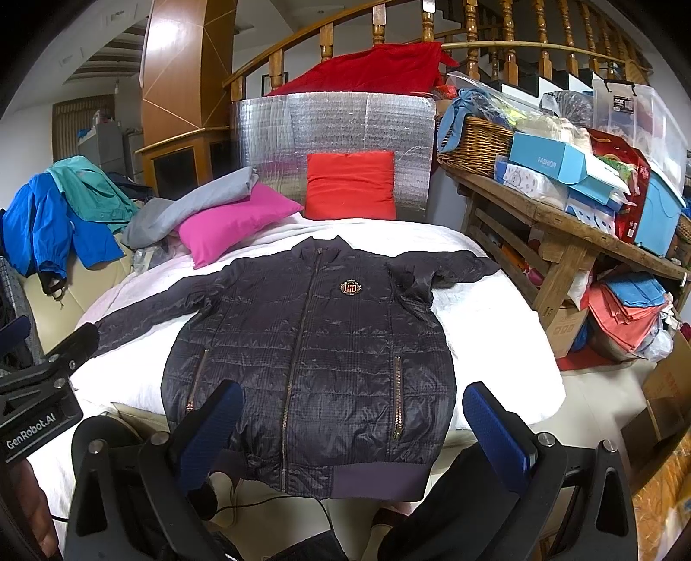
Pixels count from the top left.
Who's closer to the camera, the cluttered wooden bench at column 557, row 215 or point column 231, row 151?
The cluttered wooden bench at column 557, row 215
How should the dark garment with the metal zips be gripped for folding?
Grip the fabric at its edges and avoid catching the zips.
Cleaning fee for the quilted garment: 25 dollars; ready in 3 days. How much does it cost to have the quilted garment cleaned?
25 dollars
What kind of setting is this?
A cluttered room with a bed
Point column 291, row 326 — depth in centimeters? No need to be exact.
48 cm
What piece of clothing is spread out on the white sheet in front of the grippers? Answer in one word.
Jacket
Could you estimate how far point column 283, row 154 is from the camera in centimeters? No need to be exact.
118 cm
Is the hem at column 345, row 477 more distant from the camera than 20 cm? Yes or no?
Yes
